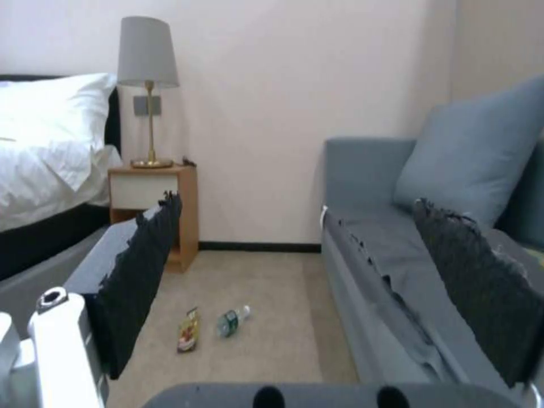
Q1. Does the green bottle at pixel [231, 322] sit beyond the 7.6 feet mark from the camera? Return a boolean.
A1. false

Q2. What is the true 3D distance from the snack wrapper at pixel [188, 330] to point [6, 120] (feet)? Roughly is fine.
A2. 4 feet

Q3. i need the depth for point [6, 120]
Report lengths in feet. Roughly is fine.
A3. 5 feet

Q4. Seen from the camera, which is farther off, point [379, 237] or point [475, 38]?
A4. point [475, 38]

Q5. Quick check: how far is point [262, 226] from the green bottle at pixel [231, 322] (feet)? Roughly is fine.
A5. 3 feet

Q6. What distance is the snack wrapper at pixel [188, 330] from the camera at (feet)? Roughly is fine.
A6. 3 feet

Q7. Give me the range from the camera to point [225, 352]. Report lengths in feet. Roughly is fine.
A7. 3 feet

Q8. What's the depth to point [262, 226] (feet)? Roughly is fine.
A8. 6 feet

